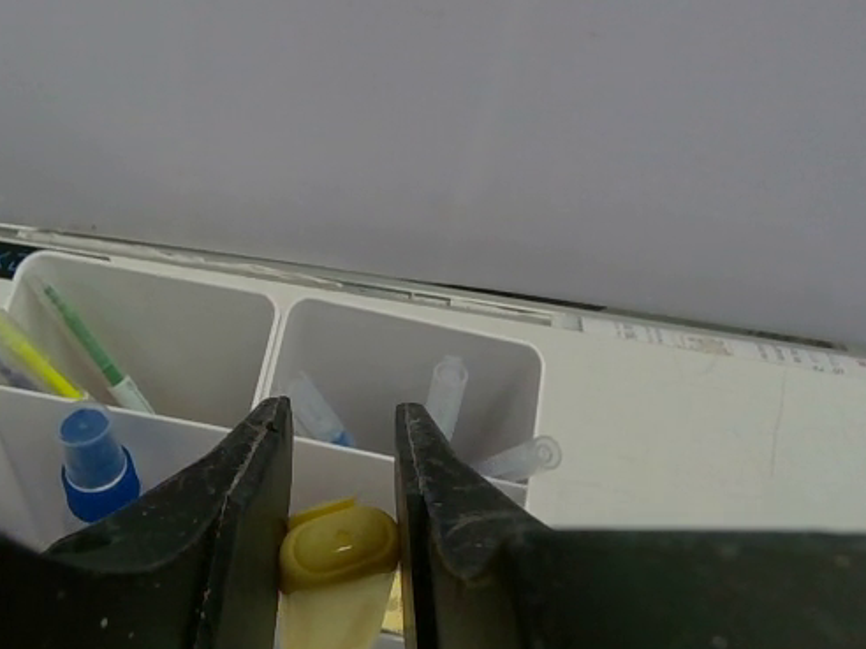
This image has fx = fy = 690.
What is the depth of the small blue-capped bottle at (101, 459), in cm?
20.3
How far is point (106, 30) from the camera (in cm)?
39.1
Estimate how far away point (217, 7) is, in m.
0.380
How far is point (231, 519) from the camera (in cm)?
8.6
